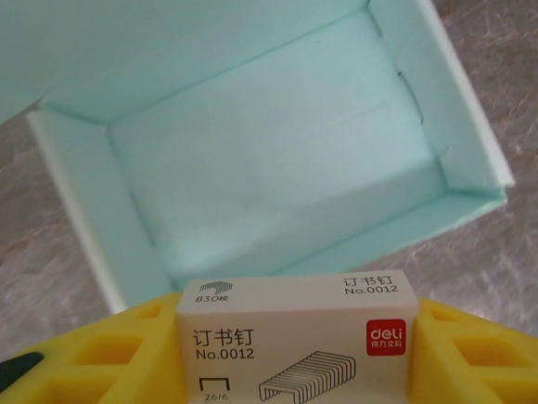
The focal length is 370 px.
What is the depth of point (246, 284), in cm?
8.6
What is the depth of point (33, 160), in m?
0.175
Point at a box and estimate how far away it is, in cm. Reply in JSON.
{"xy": [256, 116], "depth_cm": 17.4}
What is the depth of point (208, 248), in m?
0.173
